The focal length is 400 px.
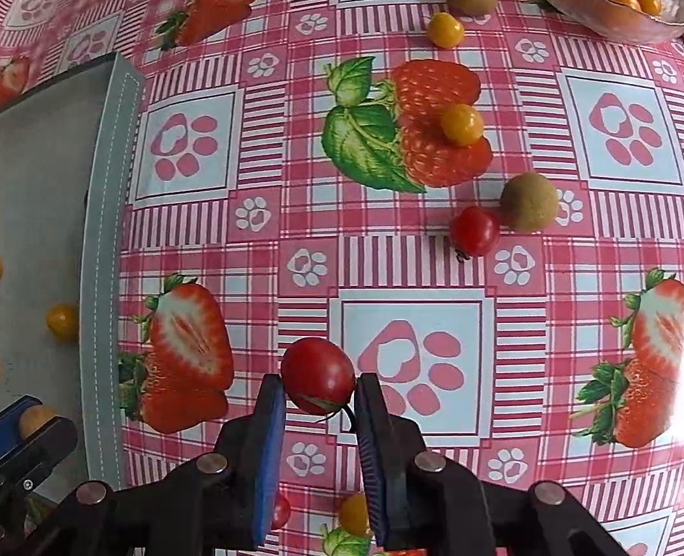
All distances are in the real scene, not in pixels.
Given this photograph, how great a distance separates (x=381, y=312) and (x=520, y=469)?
0.104 m

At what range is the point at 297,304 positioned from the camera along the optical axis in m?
0.193

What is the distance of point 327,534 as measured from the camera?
17.6 cm

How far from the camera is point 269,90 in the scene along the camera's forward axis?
0.690ft

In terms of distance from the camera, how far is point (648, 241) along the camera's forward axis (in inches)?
6.36

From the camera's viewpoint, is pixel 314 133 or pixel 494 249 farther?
pixel 314 133

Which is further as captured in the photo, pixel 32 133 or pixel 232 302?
pixel 32 133

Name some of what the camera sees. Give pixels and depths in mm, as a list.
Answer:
- red cherry tomato [318, 376]: 113 mm
- kiwi [529, 200]: 155 mm
- tray [103, 232]: 199 mm
- yellow tomato [462, 124]: 172 mm

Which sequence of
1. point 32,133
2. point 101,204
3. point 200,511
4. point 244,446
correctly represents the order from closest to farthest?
point 200,511 < point 244,446 < point 101,204 < point 32,133

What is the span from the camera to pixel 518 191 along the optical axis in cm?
15.7

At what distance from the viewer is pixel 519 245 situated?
0.577 ft

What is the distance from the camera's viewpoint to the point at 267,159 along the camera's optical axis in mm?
205

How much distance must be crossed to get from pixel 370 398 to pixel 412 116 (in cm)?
14.9

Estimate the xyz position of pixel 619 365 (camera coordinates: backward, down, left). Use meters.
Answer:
(-0.160, 0.042, -0.138)

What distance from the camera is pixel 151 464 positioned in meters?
0.198

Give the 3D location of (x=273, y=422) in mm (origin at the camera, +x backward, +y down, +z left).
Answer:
(-91, 35, 16)

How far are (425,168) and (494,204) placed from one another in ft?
0.124

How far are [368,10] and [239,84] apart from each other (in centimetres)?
9.2
